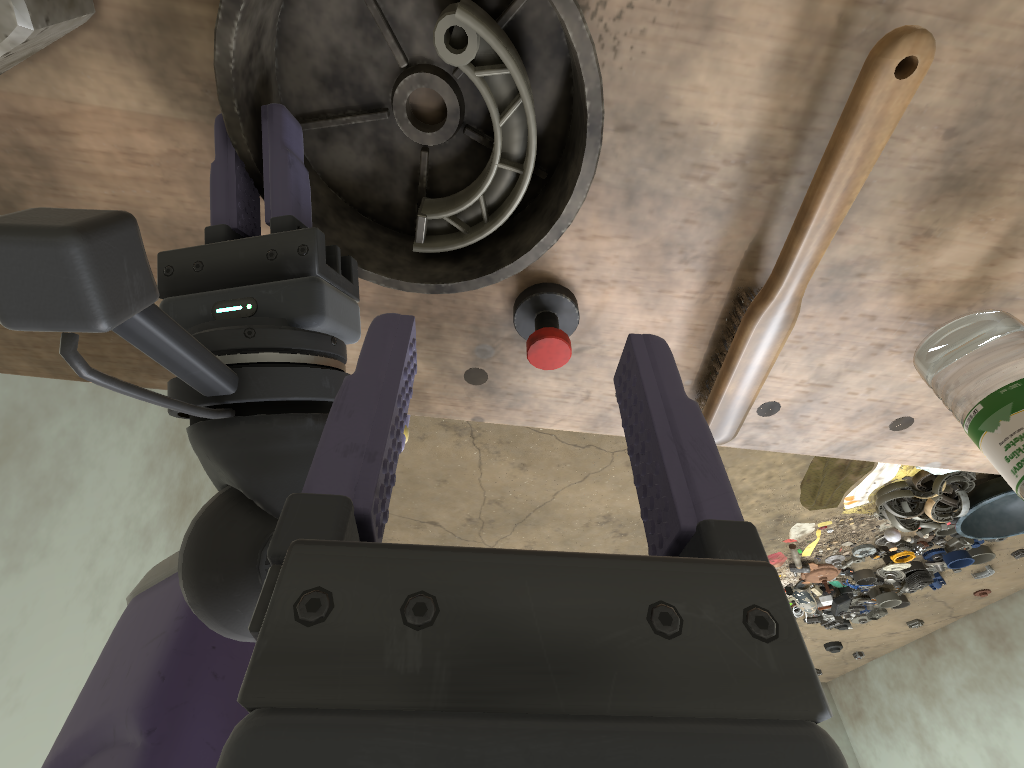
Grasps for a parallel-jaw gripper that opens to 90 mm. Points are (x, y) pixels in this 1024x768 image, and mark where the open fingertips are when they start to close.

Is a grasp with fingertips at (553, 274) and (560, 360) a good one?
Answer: Yes

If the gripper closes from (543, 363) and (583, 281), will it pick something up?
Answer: Yes

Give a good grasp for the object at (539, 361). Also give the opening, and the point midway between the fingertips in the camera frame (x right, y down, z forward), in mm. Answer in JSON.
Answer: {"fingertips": [[509, 324], [583, 318]], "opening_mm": 48, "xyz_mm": [22, -41, 324]}

